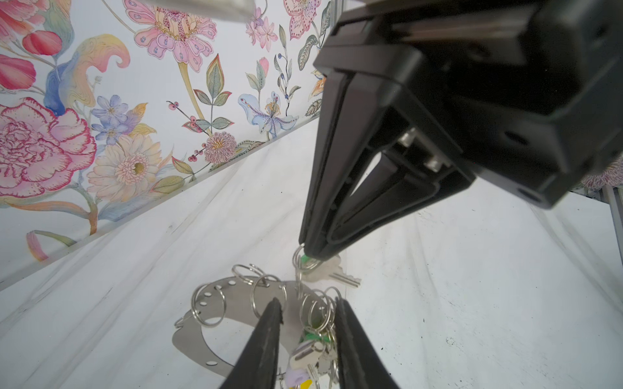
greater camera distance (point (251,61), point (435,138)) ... Point (251,61)
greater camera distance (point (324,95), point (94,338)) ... Point (94,338)
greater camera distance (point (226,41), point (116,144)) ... Point (226,41)
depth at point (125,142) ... 41.1 cm
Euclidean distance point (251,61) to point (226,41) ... 7.2 cm
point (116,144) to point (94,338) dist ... 29.6 cm
